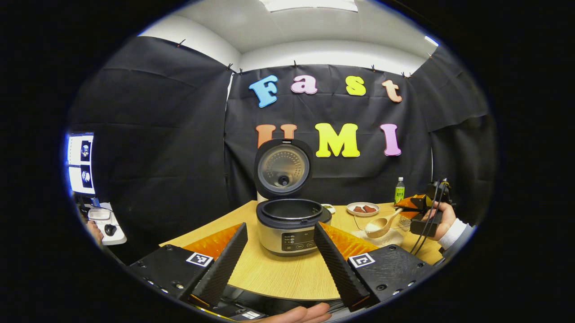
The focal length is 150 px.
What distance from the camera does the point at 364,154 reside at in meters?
0.986

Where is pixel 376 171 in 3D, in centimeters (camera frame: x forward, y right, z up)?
(95.5, 69.7, -6.2)

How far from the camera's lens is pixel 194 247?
79 millimetres

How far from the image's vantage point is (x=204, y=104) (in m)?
0.854

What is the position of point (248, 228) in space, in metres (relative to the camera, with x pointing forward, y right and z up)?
(0.539, -0.162, -0.312)

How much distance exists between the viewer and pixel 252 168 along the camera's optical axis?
1.070m

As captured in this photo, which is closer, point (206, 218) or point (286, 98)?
point (206, 218)

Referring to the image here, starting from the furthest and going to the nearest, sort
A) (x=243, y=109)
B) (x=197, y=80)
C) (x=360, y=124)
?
(x=243, y=109) → (x=360, y=124) → (x=197, y=80)

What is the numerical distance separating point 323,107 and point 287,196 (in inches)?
34.66

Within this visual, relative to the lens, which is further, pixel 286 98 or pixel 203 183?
pixel 286 98

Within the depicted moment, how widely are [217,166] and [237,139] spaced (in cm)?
28.6

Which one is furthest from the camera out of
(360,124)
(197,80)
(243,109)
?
(243,109)

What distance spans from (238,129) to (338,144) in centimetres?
80.6

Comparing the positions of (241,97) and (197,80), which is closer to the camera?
(197,80)

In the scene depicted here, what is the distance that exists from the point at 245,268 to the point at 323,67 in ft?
5.153

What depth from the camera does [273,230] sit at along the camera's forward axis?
0.329 m

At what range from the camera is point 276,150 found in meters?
0.493

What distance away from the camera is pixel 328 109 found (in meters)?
1.040

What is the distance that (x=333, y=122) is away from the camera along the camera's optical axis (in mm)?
1040

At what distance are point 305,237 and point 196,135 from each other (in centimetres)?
95.0

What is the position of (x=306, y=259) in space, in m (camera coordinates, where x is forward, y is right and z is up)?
(0.329, 0.058, -0.315)

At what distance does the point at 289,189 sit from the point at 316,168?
556mm

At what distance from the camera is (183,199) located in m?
0.743
